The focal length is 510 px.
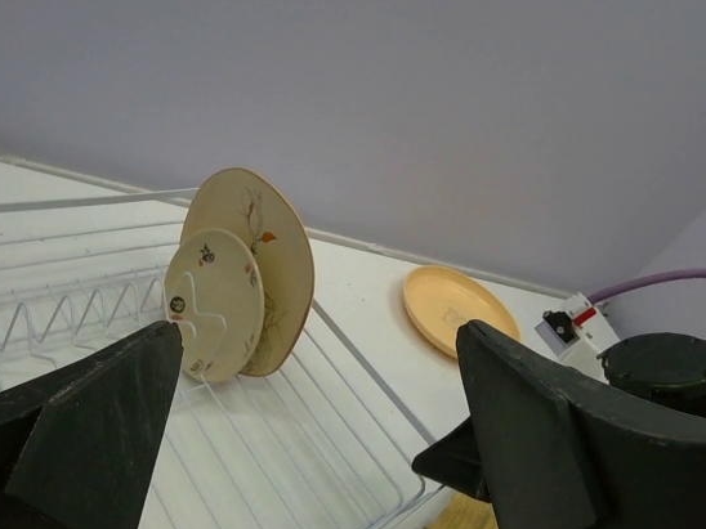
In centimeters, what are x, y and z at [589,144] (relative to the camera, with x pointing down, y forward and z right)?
(-18.9, 80.4, 37.2)

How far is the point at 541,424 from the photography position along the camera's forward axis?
92mm

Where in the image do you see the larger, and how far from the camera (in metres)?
[272,260], 0.480 metres

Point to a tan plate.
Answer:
[457,309]

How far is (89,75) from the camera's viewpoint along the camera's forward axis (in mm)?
625

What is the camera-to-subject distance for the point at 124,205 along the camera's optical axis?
67.4cm

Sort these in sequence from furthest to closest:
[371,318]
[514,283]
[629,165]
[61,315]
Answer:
[514,283] > [629,165] > [371,318] > [61,315]

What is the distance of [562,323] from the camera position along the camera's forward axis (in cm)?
39.2

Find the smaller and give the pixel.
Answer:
[213,297]

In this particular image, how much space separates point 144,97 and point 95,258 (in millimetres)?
226

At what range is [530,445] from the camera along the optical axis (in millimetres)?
98

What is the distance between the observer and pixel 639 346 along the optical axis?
0.297 m

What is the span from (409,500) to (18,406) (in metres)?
0.488

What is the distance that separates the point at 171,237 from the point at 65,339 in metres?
0.217

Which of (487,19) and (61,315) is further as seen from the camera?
(487,19)

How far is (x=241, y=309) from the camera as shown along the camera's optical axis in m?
0.488

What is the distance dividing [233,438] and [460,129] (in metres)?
0.535

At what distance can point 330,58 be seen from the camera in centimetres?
65.6

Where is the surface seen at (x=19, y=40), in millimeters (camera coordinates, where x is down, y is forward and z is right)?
(-267, 586, -396)

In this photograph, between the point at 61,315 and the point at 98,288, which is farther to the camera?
the point at 98,288
